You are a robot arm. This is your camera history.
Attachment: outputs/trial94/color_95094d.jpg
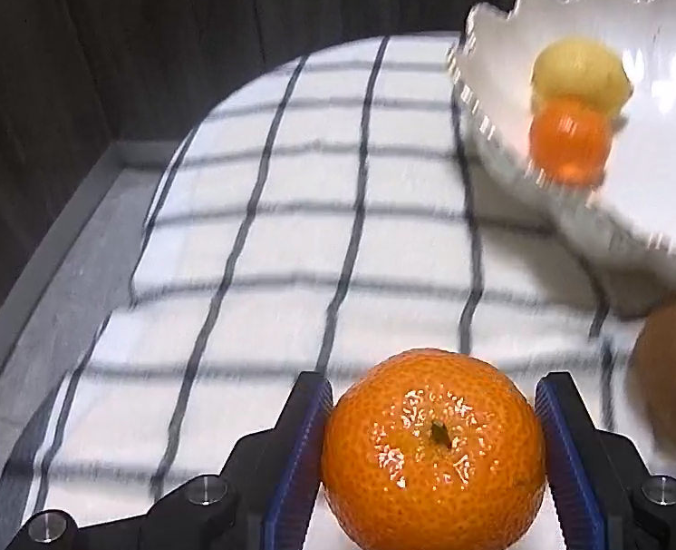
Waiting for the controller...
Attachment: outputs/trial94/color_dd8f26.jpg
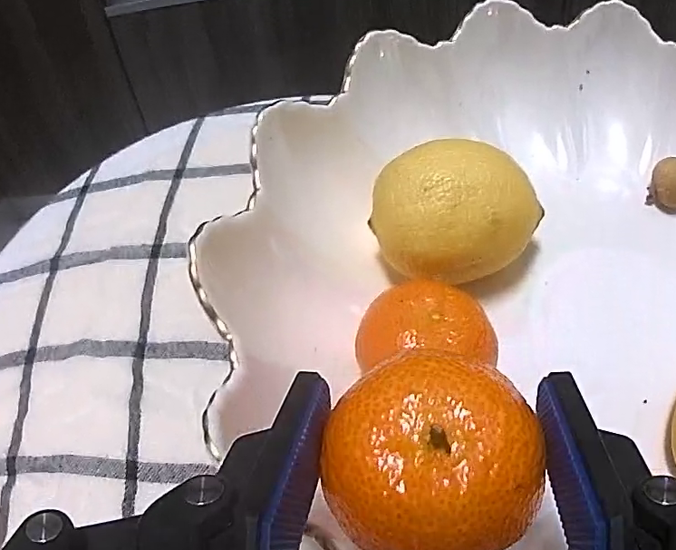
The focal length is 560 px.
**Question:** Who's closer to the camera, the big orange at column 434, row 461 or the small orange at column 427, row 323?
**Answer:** big orange

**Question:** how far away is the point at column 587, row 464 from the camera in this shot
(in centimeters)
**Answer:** 7.9

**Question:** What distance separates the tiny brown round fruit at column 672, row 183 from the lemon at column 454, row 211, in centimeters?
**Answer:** 11.7

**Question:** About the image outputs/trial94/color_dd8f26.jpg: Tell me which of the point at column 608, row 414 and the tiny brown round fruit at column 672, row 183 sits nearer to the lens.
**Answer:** point at column 608, row 414

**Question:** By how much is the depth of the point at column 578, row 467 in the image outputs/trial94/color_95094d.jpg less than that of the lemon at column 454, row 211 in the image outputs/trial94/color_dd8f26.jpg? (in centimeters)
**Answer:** 10.2

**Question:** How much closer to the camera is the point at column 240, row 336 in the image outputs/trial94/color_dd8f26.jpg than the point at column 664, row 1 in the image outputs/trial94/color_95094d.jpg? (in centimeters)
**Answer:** 16.7

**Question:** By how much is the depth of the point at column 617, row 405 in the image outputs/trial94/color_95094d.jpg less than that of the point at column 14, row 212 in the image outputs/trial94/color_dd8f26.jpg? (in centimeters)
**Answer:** 76.7

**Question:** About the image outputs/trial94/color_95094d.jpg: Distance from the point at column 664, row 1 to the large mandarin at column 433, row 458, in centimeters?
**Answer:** 40.2

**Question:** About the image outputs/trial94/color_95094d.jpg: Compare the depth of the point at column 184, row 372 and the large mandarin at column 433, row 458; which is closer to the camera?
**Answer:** large mandarin at column 433, row 458

